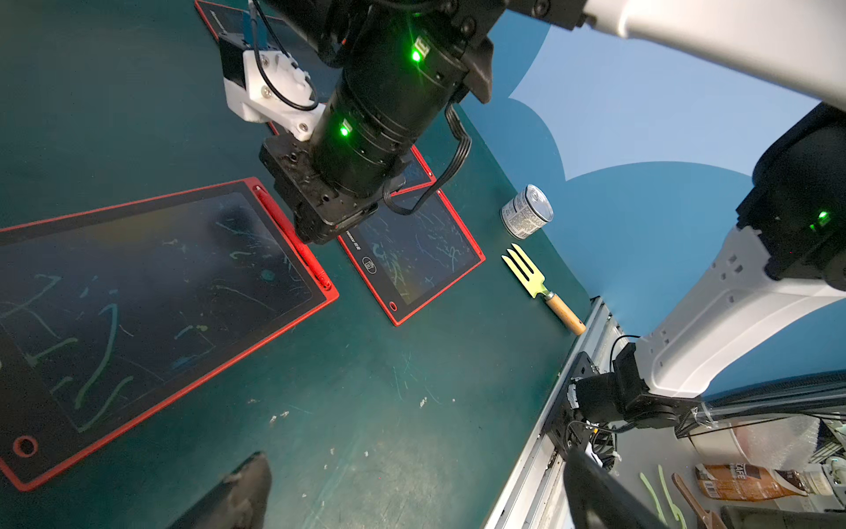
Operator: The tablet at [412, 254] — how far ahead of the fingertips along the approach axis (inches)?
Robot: 11.5 in forward.
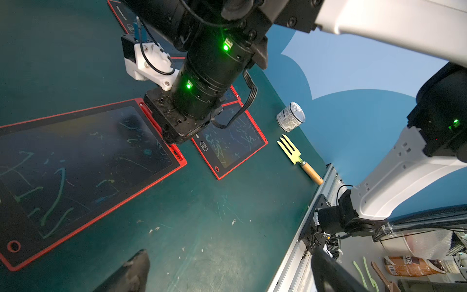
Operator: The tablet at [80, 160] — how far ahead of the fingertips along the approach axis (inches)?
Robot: 5.0 in forward.
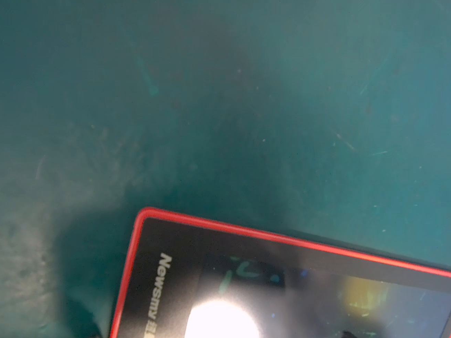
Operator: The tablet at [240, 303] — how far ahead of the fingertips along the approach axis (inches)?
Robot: 0.4 in forward.
